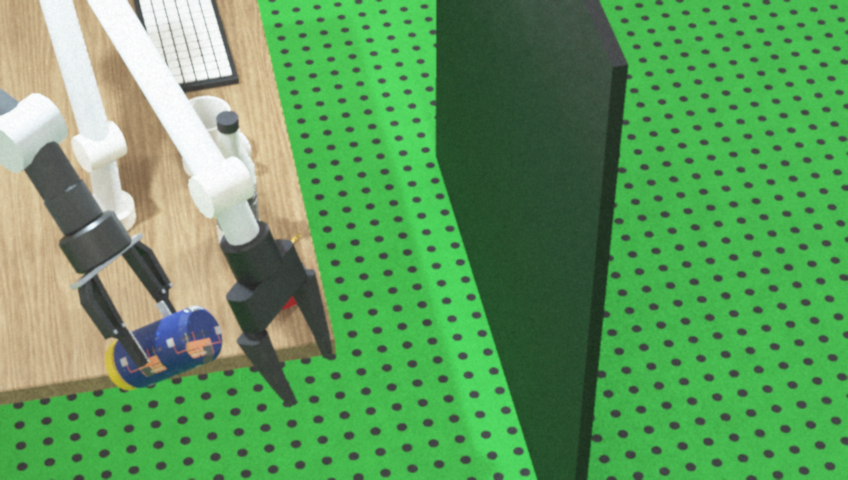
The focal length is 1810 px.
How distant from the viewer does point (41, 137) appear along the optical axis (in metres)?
1.894

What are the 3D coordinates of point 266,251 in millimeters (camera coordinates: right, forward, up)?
(-185, 2126, -14)

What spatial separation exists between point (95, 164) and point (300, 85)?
1.360m

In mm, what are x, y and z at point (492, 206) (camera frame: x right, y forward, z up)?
(118, 3112, 58)

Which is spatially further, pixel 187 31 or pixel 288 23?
pixel 288 23

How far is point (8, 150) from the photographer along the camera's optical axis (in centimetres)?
189.1

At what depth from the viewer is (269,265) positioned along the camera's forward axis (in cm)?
213.5

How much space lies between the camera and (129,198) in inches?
102.03

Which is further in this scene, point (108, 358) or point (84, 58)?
point (84, 58)

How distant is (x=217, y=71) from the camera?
2822 millimetres

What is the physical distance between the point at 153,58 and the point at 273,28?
1832 millimetres

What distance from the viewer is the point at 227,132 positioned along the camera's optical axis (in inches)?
95.13

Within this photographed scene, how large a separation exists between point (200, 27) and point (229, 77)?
0.134 metres

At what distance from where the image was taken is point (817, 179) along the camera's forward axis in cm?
360.2

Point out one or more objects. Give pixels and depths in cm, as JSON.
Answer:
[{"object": "jar", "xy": [166, 348], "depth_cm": 192.2}]

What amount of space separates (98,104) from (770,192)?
1.588 metres

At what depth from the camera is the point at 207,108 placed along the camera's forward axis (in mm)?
2669
